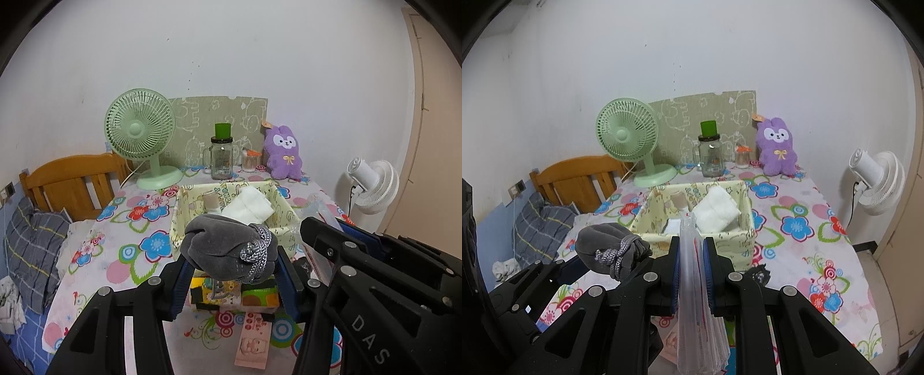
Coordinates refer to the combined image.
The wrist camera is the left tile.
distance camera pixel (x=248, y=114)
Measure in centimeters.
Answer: Estimated at 62.4 cm.
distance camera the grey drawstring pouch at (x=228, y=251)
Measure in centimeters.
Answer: Estimated at 8.5 cm.
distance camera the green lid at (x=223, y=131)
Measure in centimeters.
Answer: Estimated at 52.6 cm.
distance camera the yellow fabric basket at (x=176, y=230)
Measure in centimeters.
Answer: Estimated at 24.3 cm.
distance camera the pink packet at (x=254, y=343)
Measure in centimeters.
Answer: Estimated at 17.4 cm.
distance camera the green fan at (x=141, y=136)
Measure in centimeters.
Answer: Estimated at 40.5 cm.
